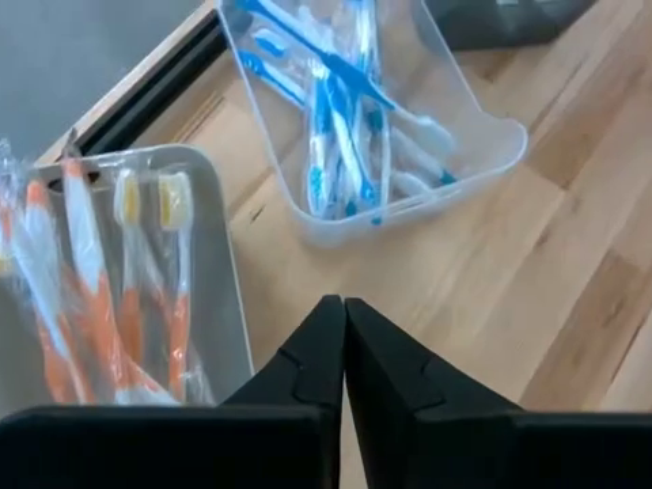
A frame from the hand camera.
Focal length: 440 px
Operator: pixel (279,41) further from lens than pixel (63,290)
Robot: Yes.
Operator: pixel (306,344) further from lens than pixel (482,323)
Robot: No.
Operator: pixel (461,357) further from lens than pixel (99,56)
Robot: No.
Operator: Tell me the distance from the viewpoint to pixel (433,394). Use cm. Reply in plain English.
Robot: The distance from the camera to pixel (433,394) is 6.2 cm.
Operator: I want to know how far pixel (433,394) is from pixel (279,41). Use cm. Reply in plain English.
Robot: A straight line from pixel (433,394) to pixel (279,41) would be 31.5 cm long.
Operator: So how far is pixel (461,357) from pixel (306,344), in cm? Reply in plain English.
Robot: Measured in 3D, the distance from pixel (461,357) to pixel (306,344) is 23.9 cm.
Operator: How long would a straight line from pixel (63,290) to pixel (482,323) be, in cm? Reply in plain English.
Robot: The segment joining pixel (63,290) and pixel (482,323) has a length of 25.3 cm.
